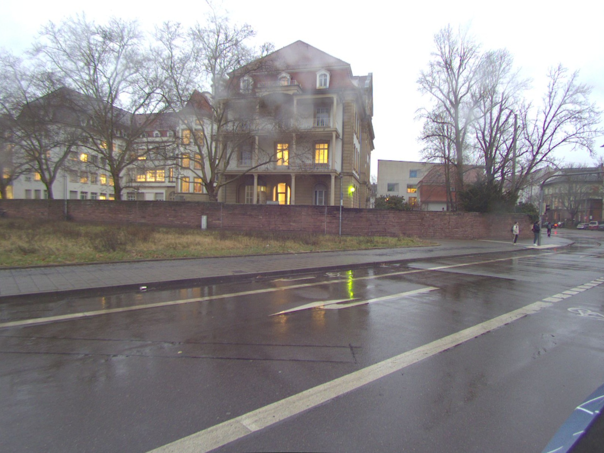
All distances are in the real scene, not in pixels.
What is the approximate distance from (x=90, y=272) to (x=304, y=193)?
35.9 meters

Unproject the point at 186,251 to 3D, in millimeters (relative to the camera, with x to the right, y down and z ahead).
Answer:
(-3885, 793, 12468)

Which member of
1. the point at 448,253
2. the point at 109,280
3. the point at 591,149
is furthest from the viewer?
the point at 591,149

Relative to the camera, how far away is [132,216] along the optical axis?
35.5 metres

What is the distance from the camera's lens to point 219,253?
12980mm

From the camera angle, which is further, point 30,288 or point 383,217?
point 383,217

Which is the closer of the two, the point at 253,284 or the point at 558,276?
the point at 253,284

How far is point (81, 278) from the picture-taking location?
26.7 feet

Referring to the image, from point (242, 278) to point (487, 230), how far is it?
97.4 feet

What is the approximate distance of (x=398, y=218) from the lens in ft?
101

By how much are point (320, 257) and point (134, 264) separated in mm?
6379

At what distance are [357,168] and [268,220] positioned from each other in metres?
21.7

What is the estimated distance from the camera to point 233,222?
106 ft

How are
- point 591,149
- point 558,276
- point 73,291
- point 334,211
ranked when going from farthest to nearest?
point 591,149, point 334,211, point 558,276, point 73,291

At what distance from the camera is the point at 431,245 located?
2107 cm

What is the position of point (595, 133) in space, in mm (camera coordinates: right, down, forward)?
(23516, -7207, 30836)

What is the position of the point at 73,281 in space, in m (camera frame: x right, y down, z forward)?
(-4.84, 1.12, 7.78)

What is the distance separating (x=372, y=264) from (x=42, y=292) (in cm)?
1009

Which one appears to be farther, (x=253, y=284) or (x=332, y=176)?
(x=332, y=176)

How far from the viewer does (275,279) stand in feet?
32.0

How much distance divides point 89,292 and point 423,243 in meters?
18.2

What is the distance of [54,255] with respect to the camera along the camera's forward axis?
10432 millimetres

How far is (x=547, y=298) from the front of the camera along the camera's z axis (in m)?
7.93
